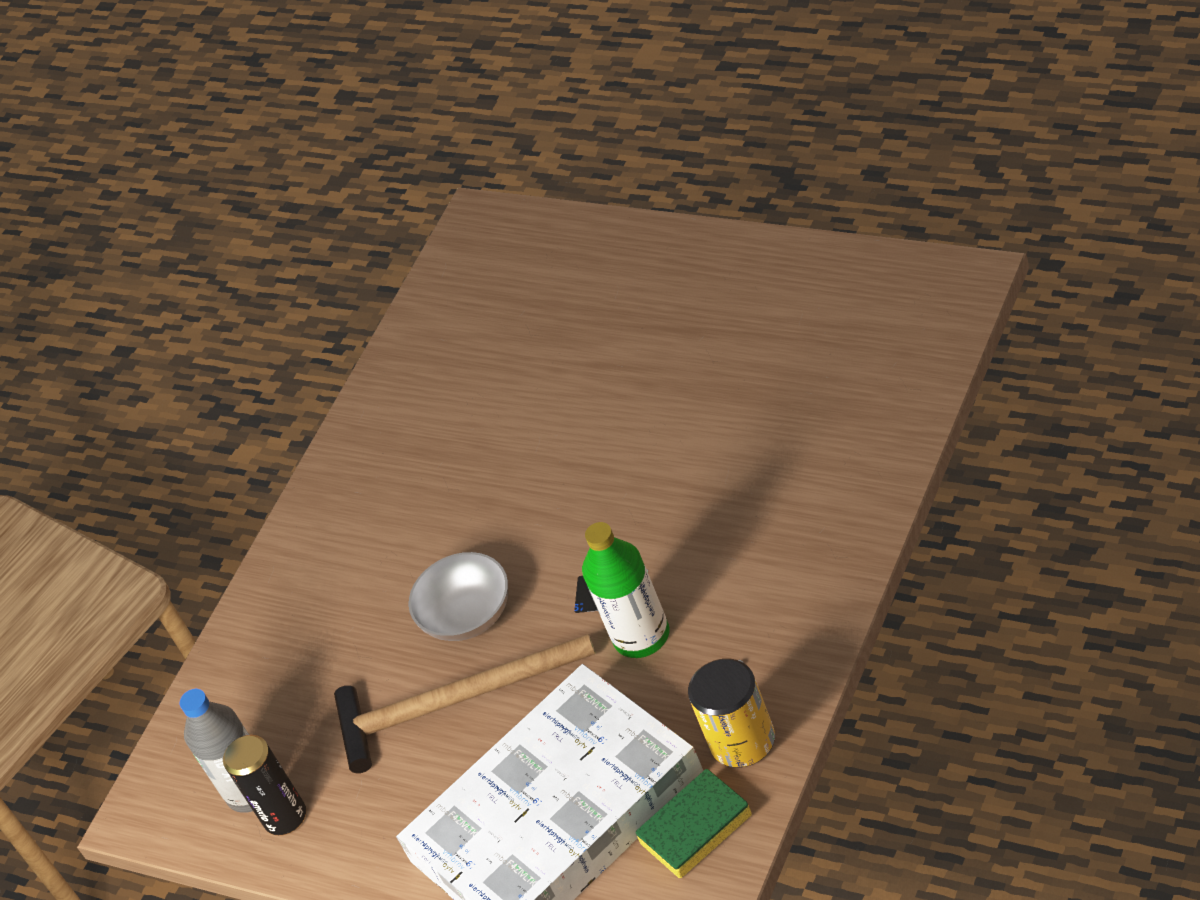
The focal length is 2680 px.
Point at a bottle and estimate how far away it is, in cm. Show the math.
Pixel: (623, 593)
Edge pixels: (594, 601), (649, 577)
Size in the image = sqrt((649 - 594)^2 + (601 - 577)^2) = 60 px
Actual size: about 6.7 cm
Distance from the camera = focal length * actual size / size in the image = 2680 * 6.7 / 60 = 299.3 cm
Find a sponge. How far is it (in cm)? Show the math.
Pixel: (693, 823)
Edge pixels: (656, 856), (731, 789)
Size in the image = sqrt((731 - 656)^2 + (856 - 789)^2) = 101 px
Actual size: about 11.0 cm
Distance from the camera = focal length * actual size / size in the image = 2680 * 11.0 / 101 = 291.9 cm
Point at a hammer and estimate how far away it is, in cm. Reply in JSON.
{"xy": [443, 696], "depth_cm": 308.3}
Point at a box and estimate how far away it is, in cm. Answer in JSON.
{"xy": [552, 798], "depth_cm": 291.1}
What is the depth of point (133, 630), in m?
3.941
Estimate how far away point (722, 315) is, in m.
3.389
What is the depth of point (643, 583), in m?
3.000
